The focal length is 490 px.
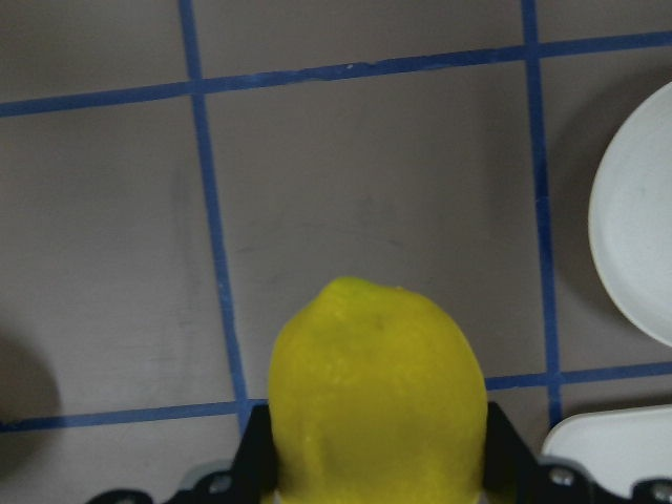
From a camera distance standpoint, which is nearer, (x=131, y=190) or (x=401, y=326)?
(x=401, y=326)

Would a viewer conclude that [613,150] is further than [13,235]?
No

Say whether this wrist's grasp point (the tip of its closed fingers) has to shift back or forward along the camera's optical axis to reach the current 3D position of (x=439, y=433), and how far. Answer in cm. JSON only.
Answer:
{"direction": "back", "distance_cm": 2.9}

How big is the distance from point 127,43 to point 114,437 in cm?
29.5

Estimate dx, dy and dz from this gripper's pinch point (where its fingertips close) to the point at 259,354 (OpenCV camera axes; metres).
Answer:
(-0.071, 0.020, 0.210)

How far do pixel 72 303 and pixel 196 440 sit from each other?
0.461ft

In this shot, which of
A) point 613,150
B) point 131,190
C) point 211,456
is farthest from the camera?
point 211,456

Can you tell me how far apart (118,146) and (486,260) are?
0.918 ft

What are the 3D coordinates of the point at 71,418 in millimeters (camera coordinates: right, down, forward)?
(-207, 130, 379)

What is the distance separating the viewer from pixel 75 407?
1.241 feet

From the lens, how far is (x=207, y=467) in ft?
1.253

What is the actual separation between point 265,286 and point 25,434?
22.6 cm

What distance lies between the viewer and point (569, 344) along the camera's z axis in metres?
0.365

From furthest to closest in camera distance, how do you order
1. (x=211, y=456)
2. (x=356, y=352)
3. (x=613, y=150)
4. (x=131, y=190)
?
(x=211, y=456) > (x=131, y=190) > (x=613, y=150) > (x=356, y=352)

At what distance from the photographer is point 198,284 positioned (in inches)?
14.33

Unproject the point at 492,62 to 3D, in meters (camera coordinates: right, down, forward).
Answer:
(0.108, -0.132, 0.339)

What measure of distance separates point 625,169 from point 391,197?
6.47 inches

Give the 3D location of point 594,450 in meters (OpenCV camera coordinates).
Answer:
(0.196, 0.152, 0.372)

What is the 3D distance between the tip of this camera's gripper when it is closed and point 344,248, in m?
0.207

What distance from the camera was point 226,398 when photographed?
1.230ft

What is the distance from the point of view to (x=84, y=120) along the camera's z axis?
350 mm

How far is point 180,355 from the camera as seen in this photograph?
14.62 inches

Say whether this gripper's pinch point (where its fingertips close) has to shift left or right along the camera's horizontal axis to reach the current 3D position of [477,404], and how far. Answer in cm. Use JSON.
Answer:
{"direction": "right", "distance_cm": 2.8}

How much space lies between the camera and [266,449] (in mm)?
129

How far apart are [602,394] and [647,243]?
0.118 metres

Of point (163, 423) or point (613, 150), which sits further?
point (163, 423)

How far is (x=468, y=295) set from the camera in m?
0.361
